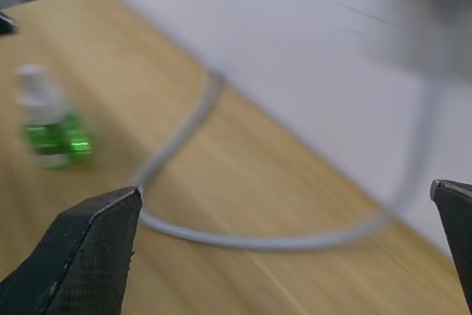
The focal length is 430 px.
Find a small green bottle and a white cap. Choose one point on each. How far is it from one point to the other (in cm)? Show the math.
Small green bottle: pixel (56, 134), depth ≈ 32.3 cm
White cap: pixel (42, 102), depth ≈ 31.5 cm
Offset across the image ≈ 2.5 cm
Depth offset = 32.3 − 31.5 = 0.8 cm
Straight-line distance = √(offset across the image² + depth offset²) = √(2.5² + 0.8²) = 2.6 cm
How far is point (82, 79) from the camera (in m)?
0.39
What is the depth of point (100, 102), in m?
0.37
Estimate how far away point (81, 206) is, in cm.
8.2
